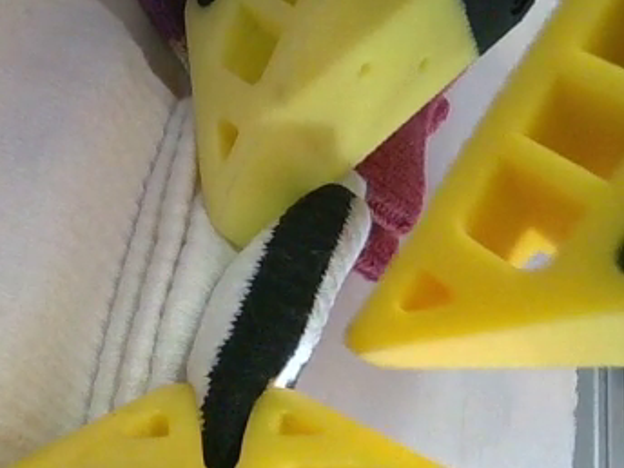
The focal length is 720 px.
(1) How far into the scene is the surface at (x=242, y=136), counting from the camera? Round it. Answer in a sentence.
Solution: The distance from the camera to the surface at (x=242, y=136) comes out to 10 centimeters.
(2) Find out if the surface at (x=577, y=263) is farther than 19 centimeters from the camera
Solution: No
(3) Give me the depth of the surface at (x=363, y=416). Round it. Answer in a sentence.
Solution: The camera is separated from the surface at (x=363, y=416) by 16 centimeters.
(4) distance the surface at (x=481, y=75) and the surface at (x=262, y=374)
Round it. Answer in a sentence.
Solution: The vector from the surface at (x=481, y=75) to the surface at (x=262, y=374) has a length of 20 centimeters.
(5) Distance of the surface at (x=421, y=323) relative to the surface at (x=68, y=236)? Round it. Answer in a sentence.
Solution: The segment joining the surface at (x=68, y=236) and the surface at (x=421, y=323) has a length of 5 centimeters.
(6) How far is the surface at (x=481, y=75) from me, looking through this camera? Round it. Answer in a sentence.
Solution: From the lens, the surface at (x=481, y=75) is about 26 centimeters away.
